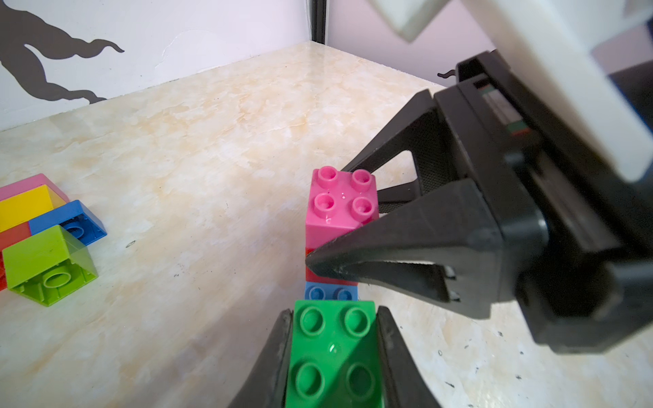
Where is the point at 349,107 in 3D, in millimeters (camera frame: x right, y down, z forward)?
(36, -146, 406)

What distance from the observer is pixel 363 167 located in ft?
0.388

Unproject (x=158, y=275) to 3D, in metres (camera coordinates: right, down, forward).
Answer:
(-0.143, 0.063, 0.191)

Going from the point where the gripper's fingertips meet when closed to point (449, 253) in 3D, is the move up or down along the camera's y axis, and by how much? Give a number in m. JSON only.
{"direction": "up", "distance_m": 0.035}

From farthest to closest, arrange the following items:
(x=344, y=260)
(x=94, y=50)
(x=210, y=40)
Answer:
1. (x=210, y=40)
2. (x=94, y=50)
3. (x=344, y=260)

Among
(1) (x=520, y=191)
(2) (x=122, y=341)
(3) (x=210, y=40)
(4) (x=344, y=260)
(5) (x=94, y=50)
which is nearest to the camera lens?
(1) (x=520, y=191)

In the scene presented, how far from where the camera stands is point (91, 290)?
0.180 metres

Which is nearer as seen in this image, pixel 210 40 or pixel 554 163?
pixel 554 163

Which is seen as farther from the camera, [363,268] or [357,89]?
[357,89]

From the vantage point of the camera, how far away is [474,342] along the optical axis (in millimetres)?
178

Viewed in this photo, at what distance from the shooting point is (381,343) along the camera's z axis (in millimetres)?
72

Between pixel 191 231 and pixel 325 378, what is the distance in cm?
20.3

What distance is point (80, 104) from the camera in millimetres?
373

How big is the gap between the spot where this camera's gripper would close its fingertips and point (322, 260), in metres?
0.025

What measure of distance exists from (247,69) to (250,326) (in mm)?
467

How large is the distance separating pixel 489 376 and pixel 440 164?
0.515 feet

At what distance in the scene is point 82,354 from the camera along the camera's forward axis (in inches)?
6.06

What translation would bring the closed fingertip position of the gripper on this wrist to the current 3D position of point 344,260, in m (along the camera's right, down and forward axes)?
(0.007, -0.024, 0.003)

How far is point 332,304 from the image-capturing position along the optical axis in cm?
8.8

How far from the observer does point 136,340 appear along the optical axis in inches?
6.34

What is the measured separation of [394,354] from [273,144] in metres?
0.293

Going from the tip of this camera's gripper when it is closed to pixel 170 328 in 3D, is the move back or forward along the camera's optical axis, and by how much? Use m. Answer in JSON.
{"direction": "forward", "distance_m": 0.072}

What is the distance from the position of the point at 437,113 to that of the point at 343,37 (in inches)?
27.27

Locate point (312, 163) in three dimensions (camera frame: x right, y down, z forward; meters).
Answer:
(-0.022, -0.039, 0.300)

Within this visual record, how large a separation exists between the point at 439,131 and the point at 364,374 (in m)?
0.093

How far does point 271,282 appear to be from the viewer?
19.6 cm

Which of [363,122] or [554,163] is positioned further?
[363,122]
